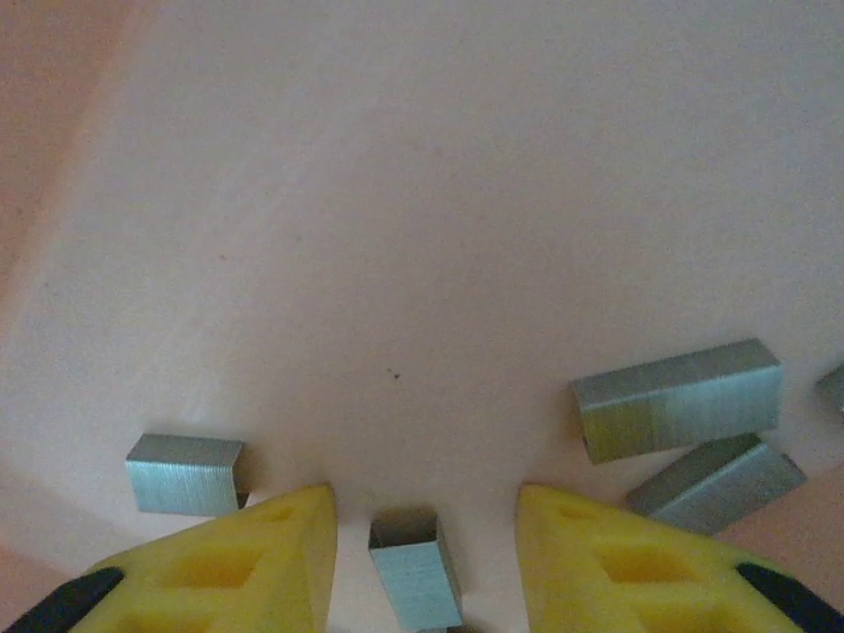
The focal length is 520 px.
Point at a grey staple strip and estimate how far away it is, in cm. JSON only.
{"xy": [710, 394], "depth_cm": 7.1}
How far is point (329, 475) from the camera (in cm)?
8.9
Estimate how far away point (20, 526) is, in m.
0.102
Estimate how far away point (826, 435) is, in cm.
7.9
